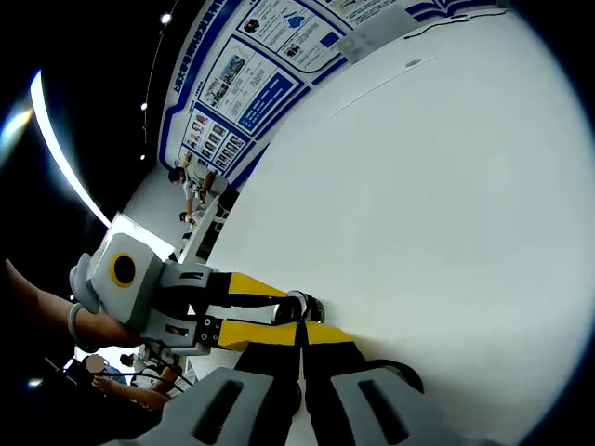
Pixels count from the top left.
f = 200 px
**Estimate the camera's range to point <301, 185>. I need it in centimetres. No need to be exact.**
Around 30 centimetres.

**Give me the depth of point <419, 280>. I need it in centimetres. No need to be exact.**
10 centimetres from the camera.

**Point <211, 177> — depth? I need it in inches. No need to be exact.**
Looks like 80 inches.

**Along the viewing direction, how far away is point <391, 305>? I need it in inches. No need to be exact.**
Estimated at 4 inches.

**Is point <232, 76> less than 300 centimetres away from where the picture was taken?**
yes

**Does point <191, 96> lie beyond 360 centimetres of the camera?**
no

